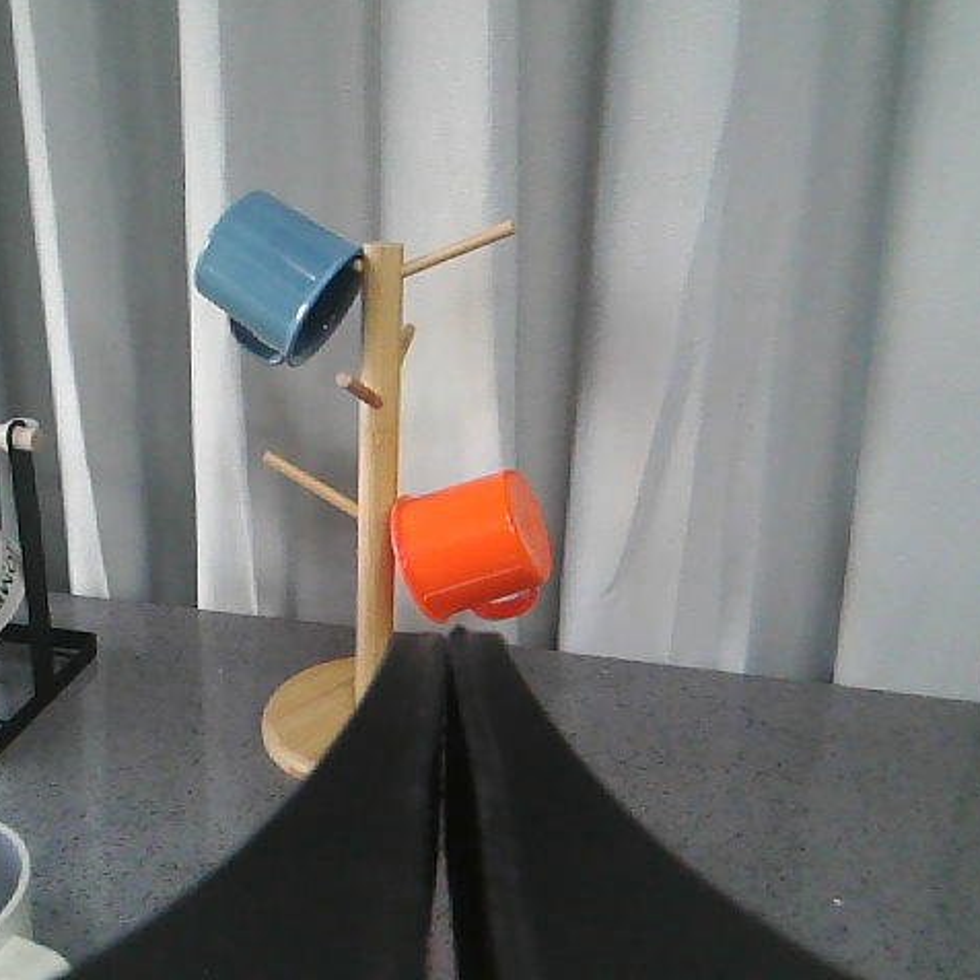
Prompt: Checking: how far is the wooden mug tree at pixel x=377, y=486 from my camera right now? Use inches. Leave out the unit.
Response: 22.3

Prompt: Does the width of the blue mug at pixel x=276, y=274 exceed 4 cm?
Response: yes

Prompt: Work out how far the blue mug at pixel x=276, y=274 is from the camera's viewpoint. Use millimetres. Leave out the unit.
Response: 520

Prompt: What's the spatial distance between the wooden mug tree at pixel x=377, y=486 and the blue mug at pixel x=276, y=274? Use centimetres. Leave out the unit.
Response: 12.8

